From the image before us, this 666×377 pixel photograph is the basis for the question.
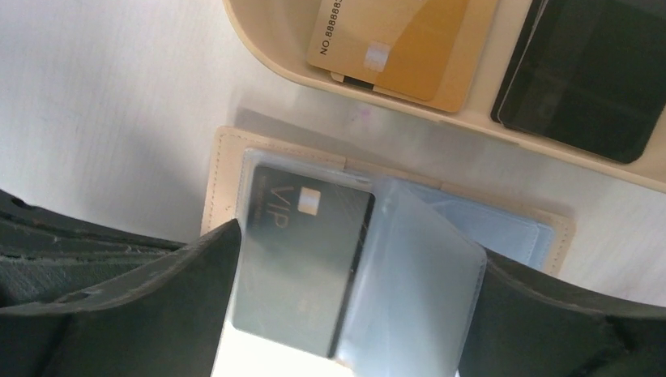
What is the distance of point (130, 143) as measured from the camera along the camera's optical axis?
0.576 ft

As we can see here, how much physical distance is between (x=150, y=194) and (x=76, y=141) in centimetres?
4.8

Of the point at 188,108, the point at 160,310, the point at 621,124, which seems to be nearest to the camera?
the point at 160,310

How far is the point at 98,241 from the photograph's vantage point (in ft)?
0.450

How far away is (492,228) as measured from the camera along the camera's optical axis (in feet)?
0.496

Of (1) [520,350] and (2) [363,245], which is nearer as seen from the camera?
(1) [520,350]

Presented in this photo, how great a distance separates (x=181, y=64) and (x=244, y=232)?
0.083 metres

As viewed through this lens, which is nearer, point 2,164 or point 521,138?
point 521,138

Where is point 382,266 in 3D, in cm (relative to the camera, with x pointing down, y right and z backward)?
(3.4, 2.2, -15.3)

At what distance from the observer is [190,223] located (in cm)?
17.9

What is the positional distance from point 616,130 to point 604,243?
0.161ft

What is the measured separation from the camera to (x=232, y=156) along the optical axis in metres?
0.162

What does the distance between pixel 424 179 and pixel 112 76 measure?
0.157 m

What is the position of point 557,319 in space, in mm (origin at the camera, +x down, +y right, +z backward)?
(25, 42, -64)

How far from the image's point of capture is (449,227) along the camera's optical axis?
13.0 centimetres

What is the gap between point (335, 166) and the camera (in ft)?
0.518

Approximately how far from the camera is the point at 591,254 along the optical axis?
0.482ft

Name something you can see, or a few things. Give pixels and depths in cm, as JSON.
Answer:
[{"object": "beige leather-like folding card holder", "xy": [223, 169], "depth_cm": 16.4}]
